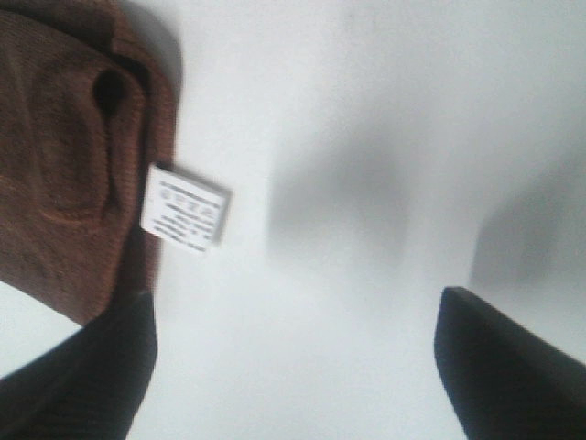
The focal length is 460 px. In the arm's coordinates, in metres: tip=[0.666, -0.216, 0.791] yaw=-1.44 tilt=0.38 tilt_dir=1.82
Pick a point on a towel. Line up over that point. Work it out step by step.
Towel: pixel (88, 103)
Where the gripper would land: (331, 258)
Gap right in the picture ≈ -0.090 m
Gap up in the picture ≈ 0.044 m
Picture right, in the arm's axes = (cos(yaw), sin(yaw)) = (cos(-1.44), sin(-1.44)) = (0.130, -0.991)
Picture up, in the arm's axes = (-sin(yaw), cos(yaw)) = (0.991, 0.130)
Move = gap right × picture right + gap up × picture up = -0.090 × (0.130, -0.991) + 0.044 × (0.991, 0.130) = (0.032, 0.095) m
Target = tip + move = (0.666, -0.216) + (0.032, 0.095) = (0.698, -0.121) m
Length of the move = √(0.032² + 0.095²) = 0.100 m
Lined up already (within 0.02 m)? 0.100 ≥ 0.02, so no
